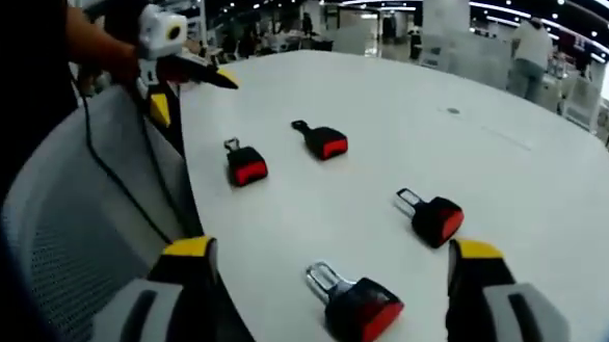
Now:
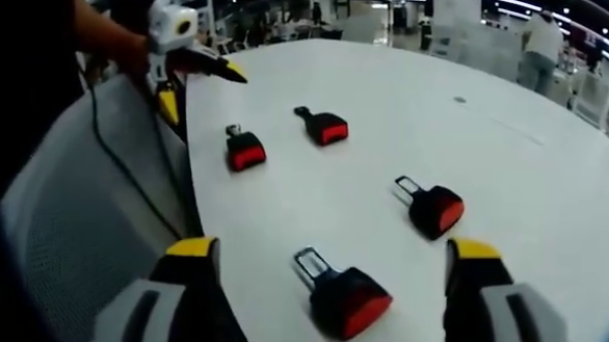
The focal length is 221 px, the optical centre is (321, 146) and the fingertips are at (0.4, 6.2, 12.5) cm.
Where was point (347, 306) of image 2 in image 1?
[362, 315]
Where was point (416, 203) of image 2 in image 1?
[418, 214]
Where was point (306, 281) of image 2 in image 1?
[319, 294]
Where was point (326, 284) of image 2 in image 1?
[340, 296]
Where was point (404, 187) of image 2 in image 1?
[406, 199]
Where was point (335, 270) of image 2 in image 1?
[347, 282]
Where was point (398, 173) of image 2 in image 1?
[399, 185]
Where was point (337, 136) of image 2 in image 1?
[337, 150]
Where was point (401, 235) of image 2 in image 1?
[405, 245]
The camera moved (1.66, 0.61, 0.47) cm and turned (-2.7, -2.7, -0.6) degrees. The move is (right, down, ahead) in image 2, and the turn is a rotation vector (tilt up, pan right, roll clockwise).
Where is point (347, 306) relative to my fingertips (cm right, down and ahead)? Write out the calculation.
In image 1: (362, 315)
Lens distortion: too large to triangulate
Depth ≈ 12.1 cm
Right of the camera ≈ 1.7 cm
Down from the camera ≈ 10.9 cm
Offset = (right, down, depth) - fingertips = (1.7, 10.9, 12.1) - (0.4, 6.2, 12.5) = (1.3, 4.7, -0.4) cm
If I closed now, would that point be between the fingertips? no
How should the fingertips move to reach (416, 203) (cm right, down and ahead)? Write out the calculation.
In image 1: (418, 214)
Lens distortion: too large to triangulate
Depth ≈ 20.7 cm
Right of the camera ≈ 9.7 cm
Down from the camera ≈ 5.9 cm
Offset = (right, down, depth) - fingertips = (9.7, 5.9, 20.7) - (0.4, 6.2, 12.5) = (9.3, -0.3, 8.2) cm
If I closed now, would that point be between the fingertips? no
